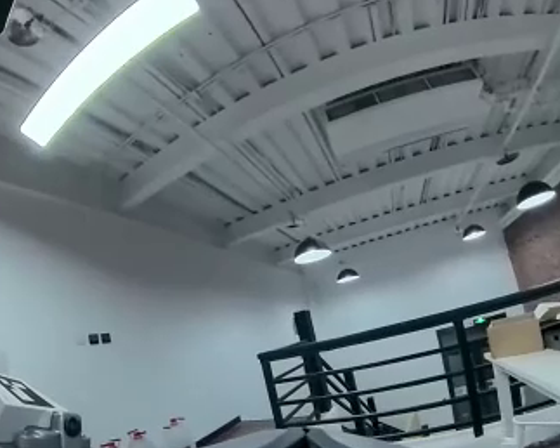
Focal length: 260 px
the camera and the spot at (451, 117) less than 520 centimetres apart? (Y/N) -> Y
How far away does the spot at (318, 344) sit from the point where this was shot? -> About 167 centimetres.
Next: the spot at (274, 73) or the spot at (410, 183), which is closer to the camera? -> The spot at (274, 73), by the look of it.
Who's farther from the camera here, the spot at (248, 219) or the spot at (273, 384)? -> The spot at (248, 219), it's more distant.
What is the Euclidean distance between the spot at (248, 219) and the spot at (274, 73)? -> Approximately 242 centimetres.
